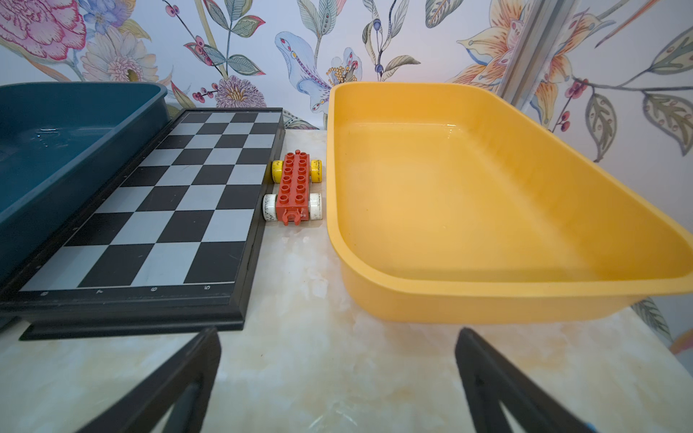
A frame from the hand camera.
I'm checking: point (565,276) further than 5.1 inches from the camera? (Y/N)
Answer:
Y
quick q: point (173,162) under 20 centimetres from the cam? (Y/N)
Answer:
N
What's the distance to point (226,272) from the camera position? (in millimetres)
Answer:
175
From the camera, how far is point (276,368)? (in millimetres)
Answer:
165
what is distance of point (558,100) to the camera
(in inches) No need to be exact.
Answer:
14
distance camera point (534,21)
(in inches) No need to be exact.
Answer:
14
